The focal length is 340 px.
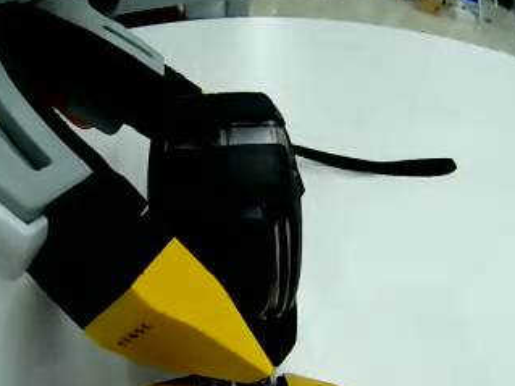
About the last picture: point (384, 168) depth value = 22cm
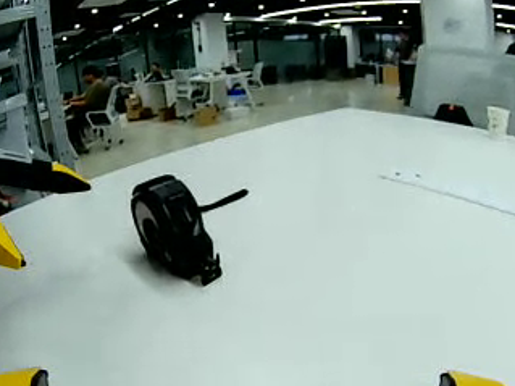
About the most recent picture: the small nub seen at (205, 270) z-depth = 30cm
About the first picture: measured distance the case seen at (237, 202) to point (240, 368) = 4cm
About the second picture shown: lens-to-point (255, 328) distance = 25cm
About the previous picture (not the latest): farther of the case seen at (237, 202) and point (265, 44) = point (265, 44)
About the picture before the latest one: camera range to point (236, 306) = 9cm
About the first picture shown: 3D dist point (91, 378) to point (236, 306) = 9cm
